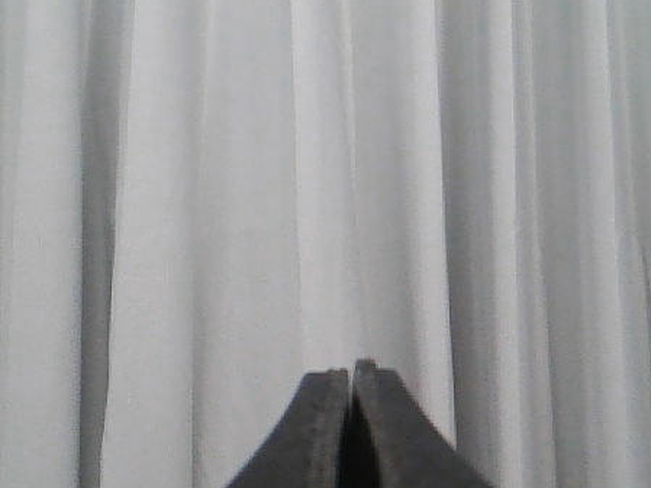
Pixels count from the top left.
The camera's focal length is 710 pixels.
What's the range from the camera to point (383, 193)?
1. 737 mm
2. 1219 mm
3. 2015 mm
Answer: 1
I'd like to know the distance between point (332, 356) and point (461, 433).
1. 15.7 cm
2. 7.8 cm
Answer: 1
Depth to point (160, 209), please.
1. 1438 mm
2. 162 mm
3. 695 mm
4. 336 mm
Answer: 3
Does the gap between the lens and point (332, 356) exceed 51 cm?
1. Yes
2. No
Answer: 1
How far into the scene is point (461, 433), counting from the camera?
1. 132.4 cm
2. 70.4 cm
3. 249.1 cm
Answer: 2
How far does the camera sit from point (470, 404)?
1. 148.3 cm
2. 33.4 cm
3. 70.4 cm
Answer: 3
